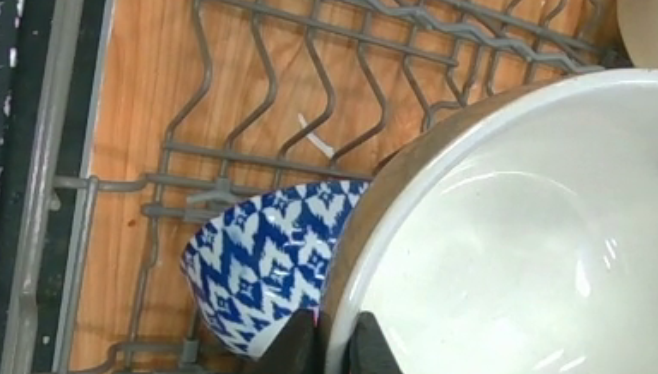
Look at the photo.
What is the distance between the camera and the spot at pixel (189, 193)? Use cm.
=> 35.9 cm.
What depth would a depth sensor at the camera report for the spot at pixel (23, 36)? Use cm.
=> 31.6 cm.
Guess how far the spot at pixel (257, 251) is from the lens. Use cm.
=> 29.4 cm.
Tell me the distance from the camera to the spot at pixel (549, 289). Use cm.
=> 19.1 cm.
Distance between the spot at pixel (528, 297) and the spot at pixel (549, 289) please
Use cm.
=> 0.6 cm.
What depth would a depth sensor at the camera report for the spot at pixel (398, 338)? Use cm.
=> 17.9 cm.
Work out how far the spot at pixel (528, 297) is from the camera's viewpoint. Use cm.
=> 19.1 cm.
Is the spot at pixel (480, 309) out past 10 cm from the camera?
=> Yes.
